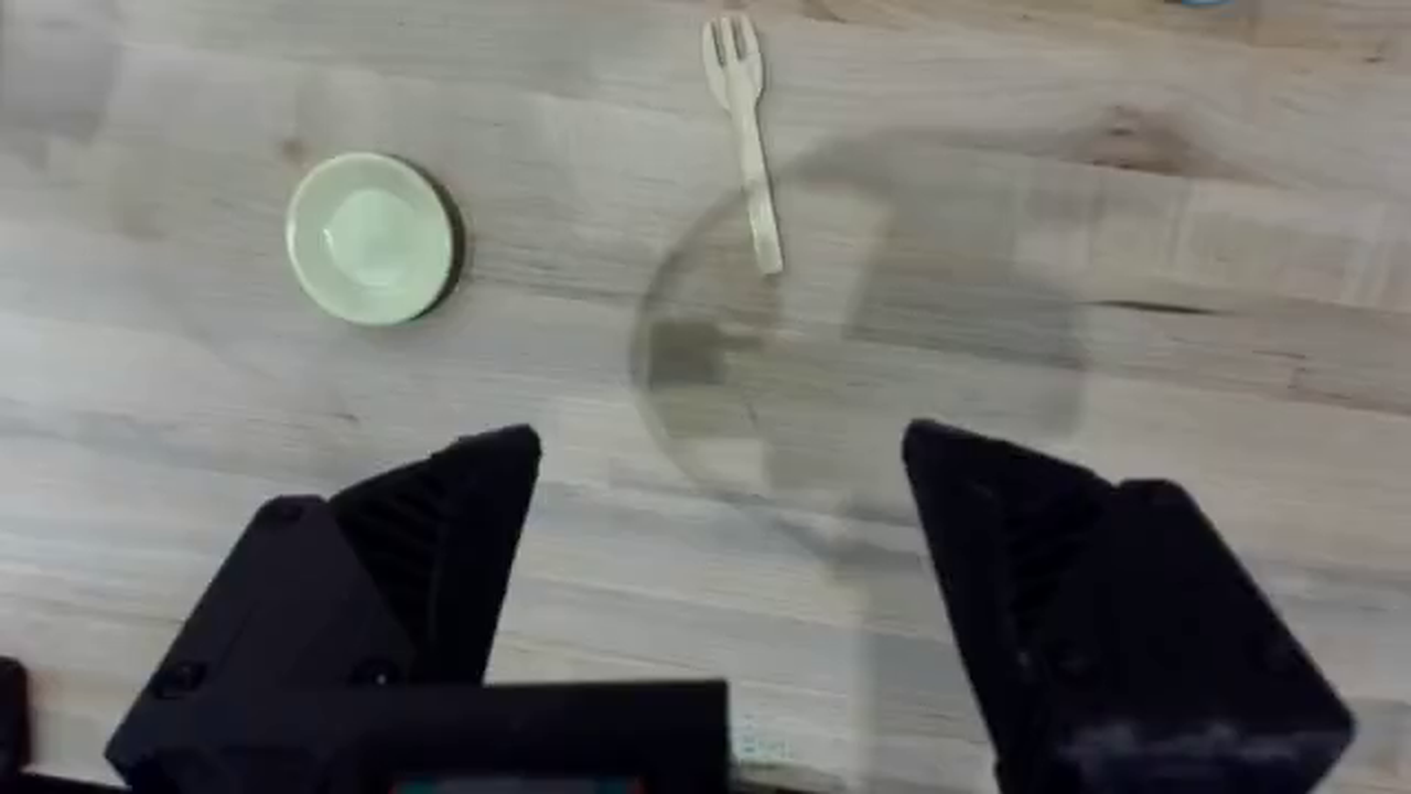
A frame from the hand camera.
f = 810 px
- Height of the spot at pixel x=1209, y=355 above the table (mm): 0
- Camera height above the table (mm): 380
